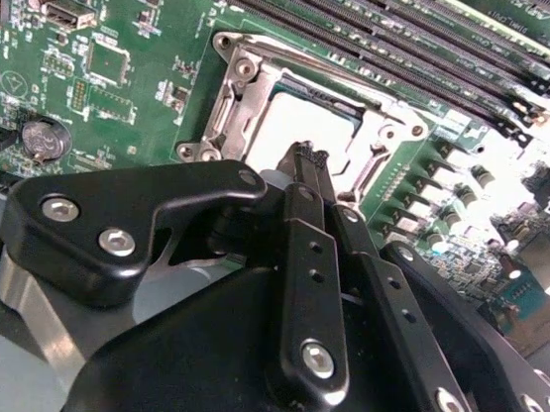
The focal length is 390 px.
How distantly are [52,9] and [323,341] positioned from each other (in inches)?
6.18

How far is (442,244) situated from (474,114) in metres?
0.07

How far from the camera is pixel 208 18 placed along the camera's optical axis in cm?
15.7

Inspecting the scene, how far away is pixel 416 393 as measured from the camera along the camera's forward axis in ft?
0.22

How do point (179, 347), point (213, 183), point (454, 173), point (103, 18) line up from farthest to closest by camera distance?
1. point (454, 173)
2. point (103, 18)
3. point (213, 183)
4. point (179, 347)

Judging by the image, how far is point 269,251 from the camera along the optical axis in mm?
105

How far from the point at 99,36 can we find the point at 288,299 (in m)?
0.15

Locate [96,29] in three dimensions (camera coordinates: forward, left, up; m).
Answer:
(0.163, 0.076, 0.075)

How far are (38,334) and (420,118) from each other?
6.40 inches

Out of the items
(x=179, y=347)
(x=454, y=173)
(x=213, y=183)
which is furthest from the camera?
(x=454, y=173)

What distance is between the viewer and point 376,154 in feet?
0.59

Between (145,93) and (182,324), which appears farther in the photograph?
(145,93)

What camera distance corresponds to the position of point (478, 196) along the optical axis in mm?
190

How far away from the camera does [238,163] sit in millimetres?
119

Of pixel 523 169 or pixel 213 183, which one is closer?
pixel 213 183

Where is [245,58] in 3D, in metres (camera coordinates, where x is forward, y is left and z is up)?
(0.159, 0.012, 0.061)

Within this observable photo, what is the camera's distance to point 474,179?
190mm

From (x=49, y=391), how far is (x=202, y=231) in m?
0.10

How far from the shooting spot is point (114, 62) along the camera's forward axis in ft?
0.56

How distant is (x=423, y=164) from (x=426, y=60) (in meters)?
0.05

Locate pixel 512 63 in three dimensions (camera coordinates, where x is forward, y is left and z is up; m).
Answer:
(0.155, -0.096, 0.058)

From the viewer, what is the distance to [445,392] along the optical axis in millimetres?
69

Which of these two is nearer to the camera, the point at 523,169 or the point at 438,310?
the point at 438,310
